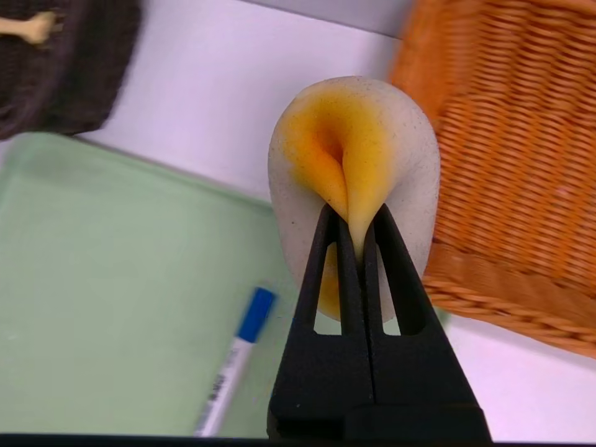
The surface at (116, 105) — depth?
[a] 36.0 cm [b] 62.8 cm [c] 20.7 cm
[a] 36.0 cm
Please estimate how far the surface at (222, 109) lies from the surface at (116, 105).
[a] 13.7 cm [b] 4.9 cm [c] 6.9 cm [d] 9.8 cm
[d] 9.8 cm
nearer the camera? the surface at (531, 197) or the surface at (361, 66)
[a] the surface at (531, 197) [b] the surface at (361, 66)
[a] the surface at (531, 197)
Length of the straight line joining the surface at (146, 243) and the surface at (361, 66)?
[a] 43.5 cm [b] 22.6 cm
[b] 22.6 cm
